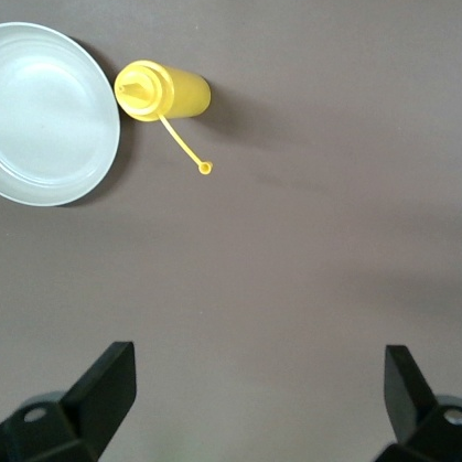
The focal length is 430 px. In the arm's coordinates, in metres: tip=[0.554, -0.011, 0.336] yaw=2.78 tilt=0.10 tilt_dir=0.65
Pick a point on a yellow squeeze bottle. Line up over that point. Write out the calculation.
Yellow squeeze bottle: at (152, 92)
Going straight down, the gripper lands at: (295, 192)
Offset right in the image ~ -0.104 m
Offset up in the image ~ 0.107 m
Image right, in the arm's axes = (cos(yaw), sin(yaw)) = (cos(2.78), sin(2.78)) = (-0.935, 0.354)
Image up, in the arm's axes = (-sin(yaw), cos(yaw)) = (-0.354, -0.935)
Move = offset right * image right + offset up * image up = -0.104 * (-0.935, 0.354) + 0.107 * (-0.354, -0.935) = (0.059, -0.137) m
New position = tip + move = (0.554, -0.011) + (0.059, -0.137) = (0.613, -0.148) m
Length of the move = sqrt(0.059**2 + (-0.137)**2) = 0.149 m
Lined up to begin with (within 0.02 m)? 0.149 >= 0.02, so no
